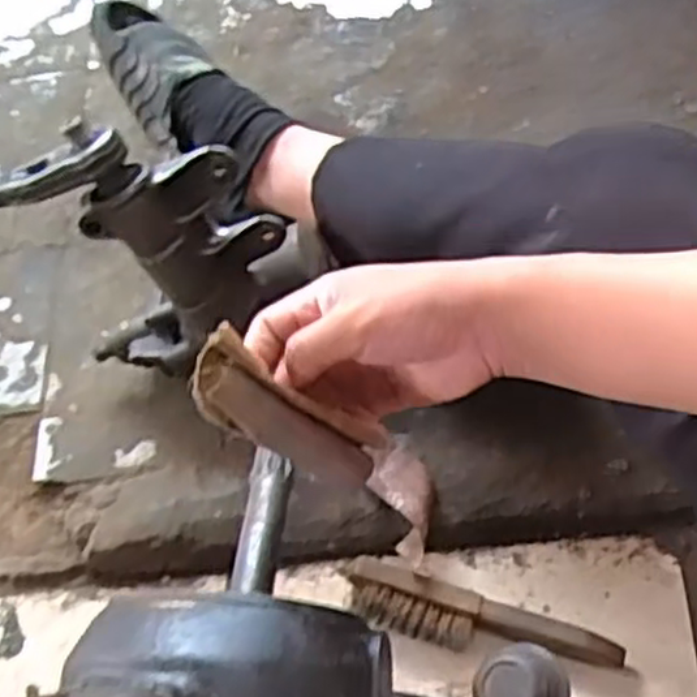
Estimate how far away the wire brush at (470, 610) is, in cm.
77.5
